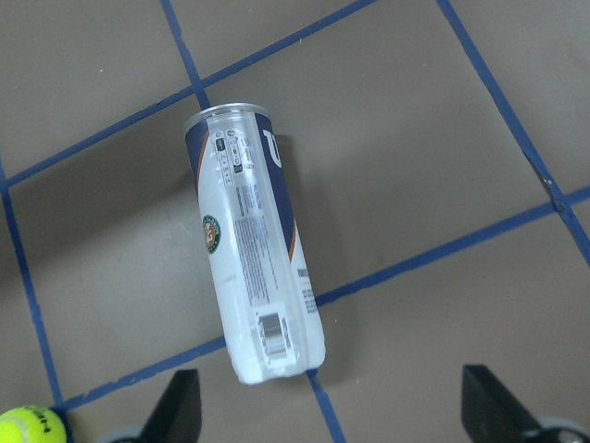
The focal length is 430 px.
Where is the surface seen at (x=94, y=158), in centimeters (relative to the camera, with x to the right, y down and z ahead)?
(-20.3, -6.5, 43.7)

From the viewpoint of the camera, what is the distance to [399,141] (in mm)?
375

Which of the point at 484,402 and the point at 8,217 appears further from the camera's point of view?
the point at 8,217

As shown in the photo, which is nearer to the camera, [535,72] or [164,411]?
[164,411]

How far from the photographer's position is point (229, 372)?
0.38 meters

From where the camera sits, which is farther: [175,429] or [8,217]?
[8,217]

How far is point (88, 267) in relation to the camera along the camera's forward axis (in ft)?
1.38

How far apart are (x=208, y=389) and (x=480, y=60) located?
1.216ft

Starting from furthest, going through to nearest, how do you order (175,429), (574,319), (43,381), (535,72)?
(43,381)
(535,72)
(574,319)
(175,429)

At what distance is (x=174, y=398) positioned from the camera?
0.12 metres

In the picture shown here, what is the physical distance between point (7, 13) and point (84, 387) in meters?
0.43

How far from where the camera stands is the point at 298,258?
327mm

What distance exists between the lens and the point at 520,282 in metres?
0.34

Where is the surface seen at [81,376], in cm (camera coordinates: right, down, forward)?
(-20.0, 14.6, 40.3)

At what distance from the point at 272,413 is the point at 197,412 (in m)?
0.24

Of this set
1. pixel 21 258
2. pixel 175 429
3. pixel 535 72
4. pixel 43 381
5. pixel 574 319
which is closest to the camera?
pixel 175 429

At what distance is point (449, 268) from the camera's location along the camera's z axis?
0.35 m

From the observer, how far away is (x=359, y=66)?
15.50 inches

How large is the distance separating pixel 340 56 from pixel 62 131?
11.67 inches

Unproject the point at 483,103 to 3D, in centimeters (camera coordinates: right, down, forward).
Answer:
(16.0, -10.0, 36.5)

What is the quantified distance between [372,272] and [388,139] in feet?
0.38

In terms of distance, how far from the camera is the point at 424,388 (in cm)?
34.0

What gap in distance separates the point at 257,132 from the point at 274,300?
13.2 centimetres
